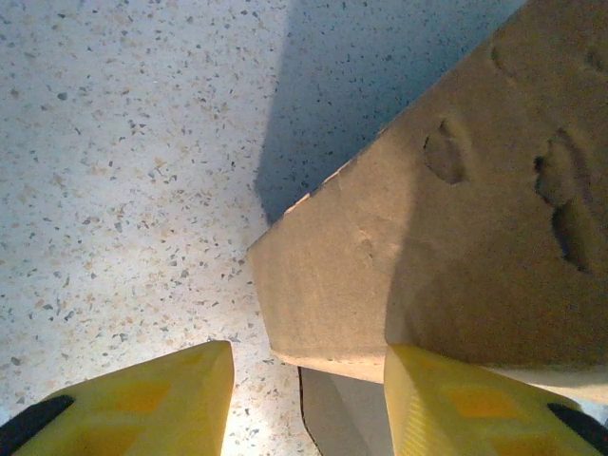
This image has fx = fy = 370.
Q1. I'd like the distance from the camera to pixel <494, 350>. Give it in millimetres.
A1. The estimated depth of pixel <494, 350> from the camera is 78 mm.

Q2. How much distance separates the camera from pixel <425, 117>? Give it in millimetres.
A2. Measured from the camera, pixel <425, 117> is 82 mm away.

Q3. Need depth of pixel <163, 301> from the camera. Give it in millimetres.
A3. Along the camera's viewing axis, pixel <163, 301> is 168 mm out.

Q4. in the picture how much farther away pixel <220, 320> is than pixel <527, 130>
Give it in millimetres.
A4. The offset in depth of pixel <220, 320> relative to pixel <527, 130> is 117 mm.

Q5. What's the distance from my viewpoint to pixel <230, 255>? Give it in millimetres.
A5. Pixel <230, 255> sits 187 mm from the camera.

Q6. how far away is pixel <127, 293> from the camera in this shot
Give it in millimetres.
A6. The range from the camera to pixel <127, 293> is 159 mm.

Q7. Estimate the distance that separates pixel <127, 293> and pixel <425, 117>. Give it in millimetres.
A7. The straight-line distance between pixel <127, 293> and pixel <425, 117> is 140 mm.

